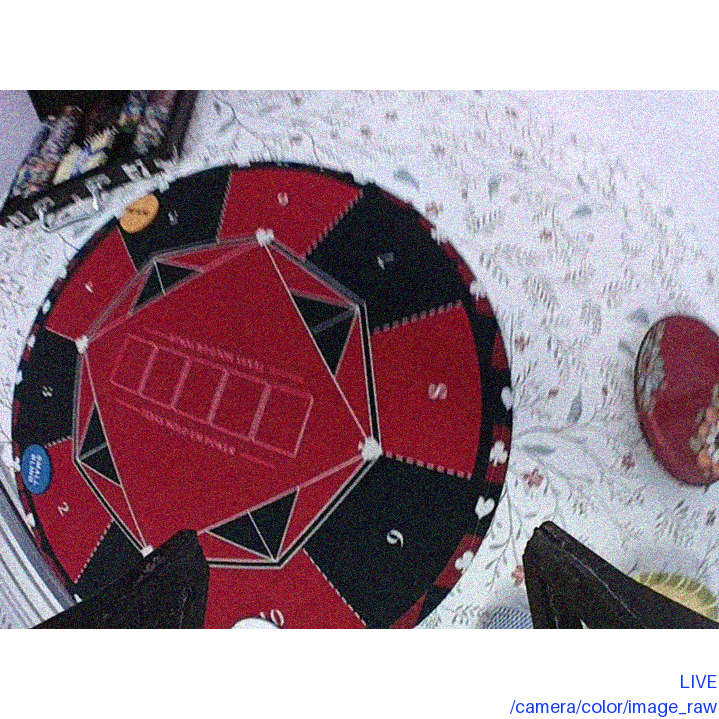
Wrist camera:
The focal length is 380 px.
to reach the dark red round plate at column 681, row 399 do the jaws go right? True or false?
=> True.
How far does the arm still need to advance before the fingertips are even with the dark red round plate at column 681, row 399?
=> ~154 mm.
